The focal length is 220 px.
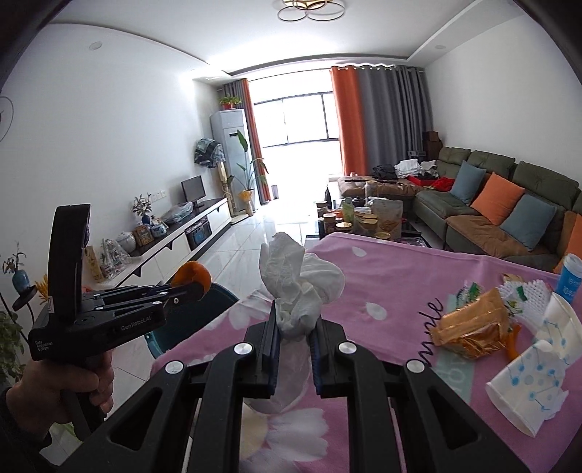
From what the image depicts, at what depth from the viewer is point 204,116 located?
2.831 meters

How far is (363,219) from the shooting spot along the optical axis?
1.087m

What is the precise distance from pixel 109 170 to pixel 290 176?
3509 mm

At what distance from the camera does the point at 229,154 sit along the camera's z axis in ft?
10.092

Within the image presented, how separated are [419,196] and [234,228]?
2.321 m

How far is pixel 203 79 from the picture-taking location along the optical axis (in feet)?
8.245

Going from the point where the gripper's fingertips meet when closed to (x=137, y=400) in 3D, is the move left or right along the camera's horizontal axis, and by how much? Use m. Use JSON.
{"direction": "left", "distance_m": 0.048}

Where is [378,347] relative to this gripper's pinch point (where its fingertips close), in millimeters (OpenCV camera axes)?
(92, 67, 86)

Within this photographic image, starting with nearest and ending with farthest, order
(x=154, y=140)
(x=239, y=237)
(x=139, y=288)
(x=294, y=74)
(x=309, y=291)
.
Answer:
(x=309, y=291) < (x=139, y=288) < (x=154, y=140) < (x=239, y=237) < (x=294, y=74)

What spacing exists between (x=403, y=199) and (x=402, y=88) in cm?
223.3

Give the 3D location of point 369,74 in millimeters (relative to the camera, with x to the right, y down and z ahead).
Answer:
(1231, -2893, 2610)

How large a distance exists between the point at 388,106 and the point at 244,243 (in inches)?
122.33

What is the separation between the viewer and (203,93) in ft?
8.805

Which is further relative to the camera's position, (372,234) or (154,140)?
(154,140)

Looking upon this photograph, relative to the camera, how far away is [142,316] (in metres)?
0.113

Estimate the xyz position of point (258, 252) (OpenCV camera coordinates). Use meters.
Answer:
(-0.350, 0.005, 2.210)

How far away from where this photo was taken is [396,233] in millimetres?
1080

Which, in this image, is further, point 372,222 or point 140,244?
point 140,244

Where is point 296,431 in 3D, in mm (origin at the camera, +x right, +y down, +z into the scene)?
(3, 153, 145)

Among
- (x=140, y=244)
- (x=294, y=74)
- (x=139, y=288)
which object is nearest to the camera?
(x=139, y=288)

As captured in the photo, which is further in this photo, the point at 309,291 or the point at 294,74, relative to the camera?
the point at 294,74

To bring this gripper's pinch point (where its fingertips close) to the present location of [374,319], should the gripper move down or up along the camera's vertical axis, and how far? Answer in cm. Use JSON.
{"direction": "down", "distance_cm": 4.7}

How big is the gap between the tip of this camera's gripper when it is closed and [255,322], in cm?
16.4

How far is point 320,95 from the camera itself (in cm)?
346.6

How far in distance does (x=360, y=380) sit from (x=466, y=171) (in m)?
2.442

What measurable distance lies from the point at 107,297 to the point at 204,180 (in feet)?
10.423

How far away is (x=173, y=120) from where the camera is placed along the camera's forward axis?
2160 mm
